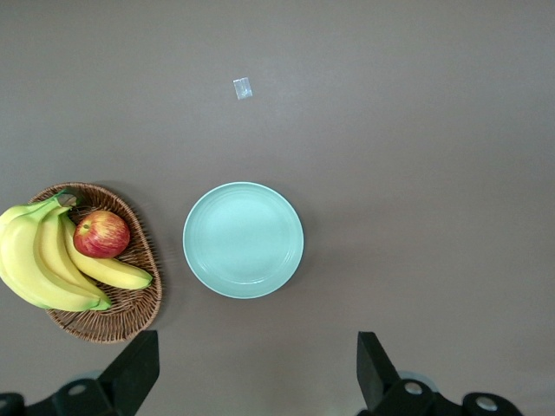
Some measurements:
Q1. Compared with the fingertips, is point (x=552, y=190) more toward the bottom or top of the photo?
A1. Top.

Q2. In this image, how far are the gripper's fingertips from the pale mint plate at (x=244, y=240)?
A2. 41.0 cm.

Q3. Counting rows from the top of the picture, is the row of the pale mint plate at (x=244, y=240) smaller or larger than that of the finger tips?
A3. Smaller.

